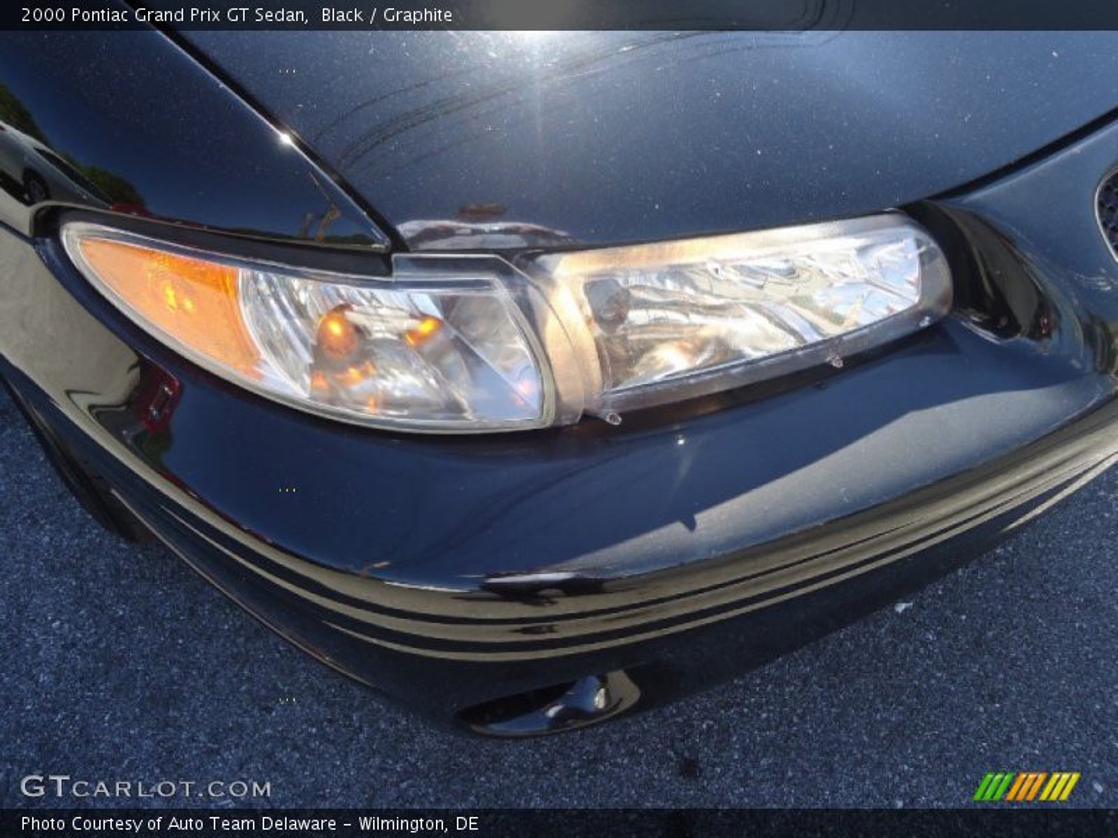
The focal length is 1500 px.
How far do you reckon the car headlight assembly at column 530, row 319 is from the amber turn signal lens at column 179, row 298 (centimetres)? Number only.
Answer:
26
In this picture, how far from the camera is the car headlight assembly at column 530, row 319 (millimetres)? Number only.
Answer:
1065
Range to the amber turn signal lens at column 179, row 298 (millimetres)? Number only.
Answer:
1098
